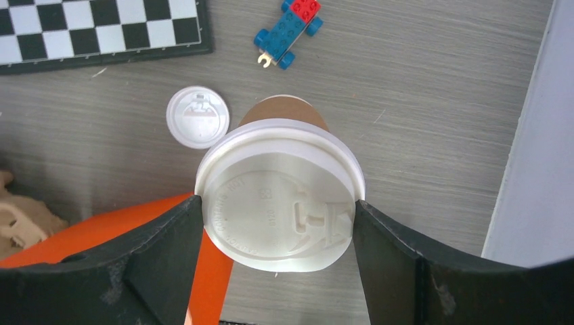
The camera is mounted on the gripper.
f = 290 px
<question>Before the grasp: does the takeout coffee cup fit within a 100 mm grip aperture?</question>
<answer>yep</answer>
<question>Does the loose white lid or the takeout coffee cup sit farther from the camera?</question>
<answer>the loose white lid</answer>
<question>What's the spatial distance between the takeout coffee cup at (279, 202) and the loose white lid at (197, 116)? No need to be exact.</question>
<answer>about 347 mm</answer>
